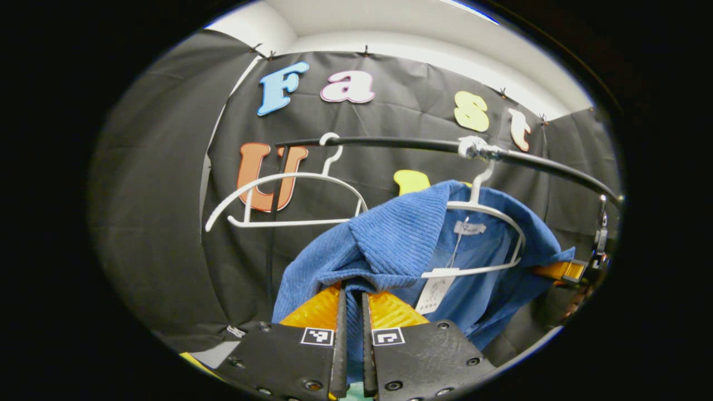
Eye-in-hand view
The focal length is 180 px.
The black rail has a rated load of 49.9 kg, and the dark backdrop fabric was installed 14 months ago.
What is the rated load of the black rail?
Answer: 49.9 kg
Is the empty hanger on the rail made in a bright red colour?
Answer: No, the empty hanger is white.
What's the distance from my viewpoint to the point at column 311, row 93?
Answer: Judging by eye, the point at column 311, row 93 is 57.5 cm from the camera.
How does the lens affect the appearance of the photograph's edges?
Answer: The wide-angle lens produces a curved, distorted view surrounded by a dark border.
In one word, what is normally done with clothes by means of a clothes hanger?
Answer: Hanging
Quick one: the black rail at column 390, row 143 or the ribbed blue corduroy garment at column 390, row 245, which is farther out from the camera?
Answer: When the ribbed blue corduroy garment at column 390, row 245 and the black rail at column 390, row 143 are compared by camera distance, the farther is the black rail.
